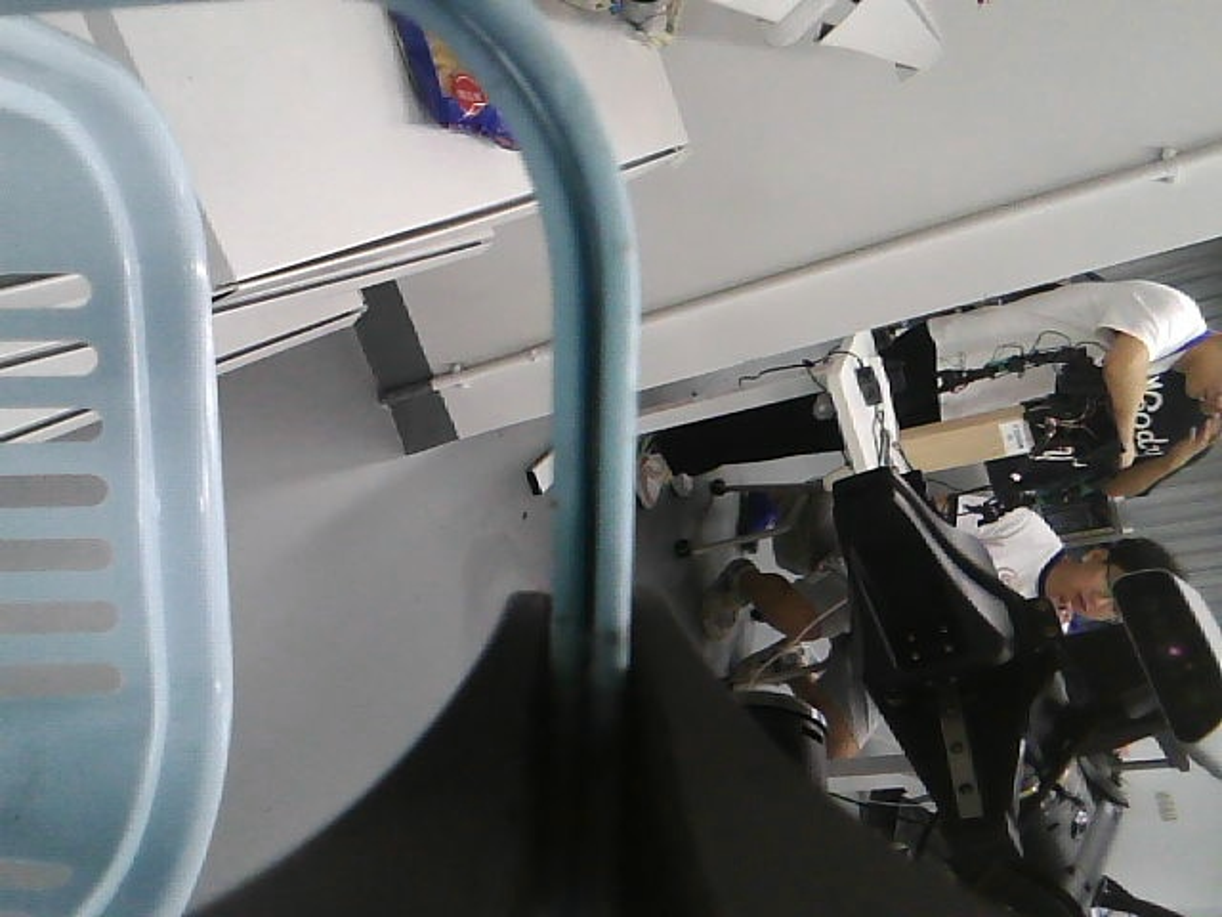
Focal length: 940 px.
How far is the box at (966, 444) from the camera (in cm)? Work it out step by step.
Physical size: about 10.5 cm
Edge pixels: (961, 419), (971, 464)
Size in the image = sqrt((971 - 961)^2 + (464 - 419)^2) = 46 px
Depth = focal length * physical size / size in the image = 940 * 10.5 / 46 = 214.6 cm
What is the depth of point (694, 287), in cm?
139.7
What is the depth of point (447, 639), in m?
1.691
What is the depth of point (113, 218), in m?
0.236
